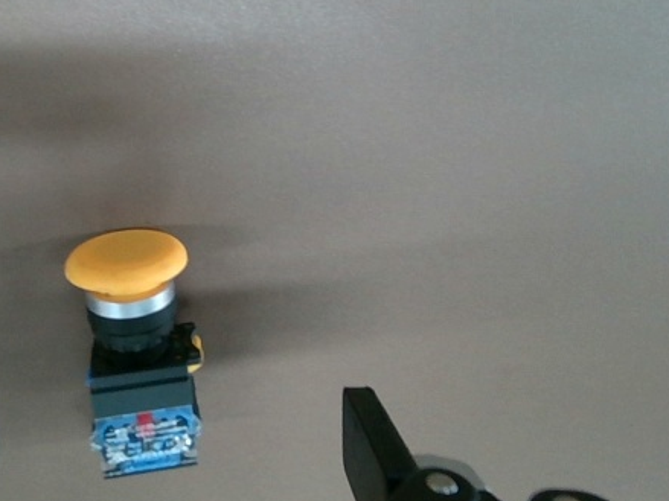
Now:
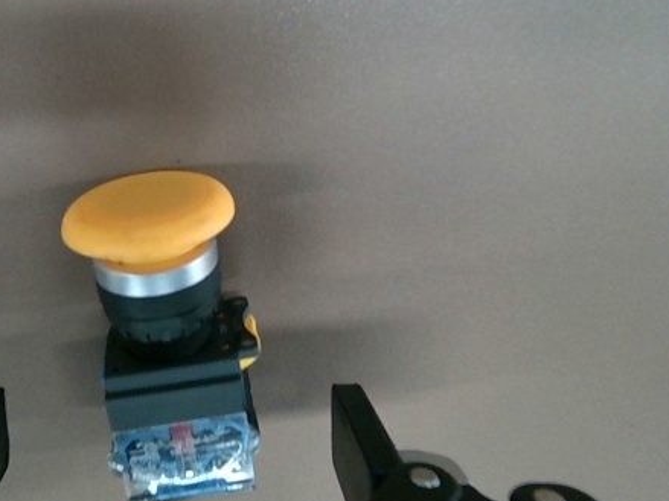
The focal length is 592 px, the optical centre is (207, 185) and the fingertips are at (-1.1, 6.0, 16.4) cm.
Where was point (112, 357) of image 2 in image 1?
[95, 362]
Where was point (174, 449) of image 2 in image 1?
[139, 433]
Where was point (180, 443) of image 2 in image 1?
[143, 428]
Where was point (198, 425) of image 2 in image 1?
[157, 414]
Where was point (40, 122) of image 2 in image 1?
[46, 185]
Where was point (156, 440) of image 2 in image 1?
[126, 426]
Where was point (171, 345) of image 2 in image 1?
[140, 354]
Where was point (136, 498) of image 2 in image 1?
[109, 471]
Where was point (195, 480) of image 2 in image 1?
[153, 457]
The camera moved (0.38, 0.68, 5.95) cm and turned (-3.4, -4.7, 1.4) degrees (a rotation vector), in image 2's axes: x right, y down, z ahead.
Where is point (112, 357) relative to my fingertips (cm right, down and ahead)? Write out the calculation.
Same point in image 1: (95, 362)
Lens distortion: small
With the camera's turn undone = (95, 362) rotated by (3.4, 4.7, -1.4) degrees = (150, 325)
Parallax in x = 150 − 112 = 38 px
Pixels from centre = 150 − 207 = -57 px
Depth = (focal length × move right − pixels from centre × move ahead) ÷ parallax = (592 × 0.38 − (-57) × 5.95) ÷ 38 = (224.96 − (-339.15)) ÷ 38 = 564.11 ÷ 38 = 14.8 cm
Right of the camera = (x − centre x) × depth ÷ focal length = (112 − 207) × 14.8 ÷ 592 = -2.4 cm
Down from the camera = (y − centre y) × depth ÷ focal length = (357 − 185) × 14.8 ÷ 592 = 4.3 cm
From the fingertips = (right, down, depth) − fingertips = (-2.4, 4.3, 14.8) − (-1.1, 6.0, 16.4) = (-1.3, -1.7, -1.6) cm
Between the fingers? no
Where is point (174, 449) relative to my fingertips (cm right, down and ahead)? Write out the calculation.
Same point in image 1: (139, 433)
Lens distortion: small
With the camera's turn undone = (139, 433) rotated by (3.4, 4.7, -1.4) degrees = (194, 392)
Parallax in y = 392 − 449 = -57 px
Pixels from centre = 392 − 185 = 207 px
Depth = (focal length × move down − pixels from centre × move ahead) ÷ parallax = (592 × 0.68 − 207 × 5.95) ÷ (-57) = (402.56 − 1231.65) ÷ (-57) = -829.09 ÷ (-57) = 14.5 cm
Right of the camera = (x − centre x) × depth ÷ focal length = (174 − 207) × 14.5 ÷ 592 = -0.8 cm
Down from the camera = (y − centre y) × depth ÷ focal length = (449 − 185) × 14.5 ÷ 592 = 6.5 cm
From the fingertips = (right, down, depth) − fingertips = (-0.8, 6.5, 14.5) − (-1.1, 6.0, 16.4) = (0.3, 0.5, -1.9) cm
Between the fingers? yes
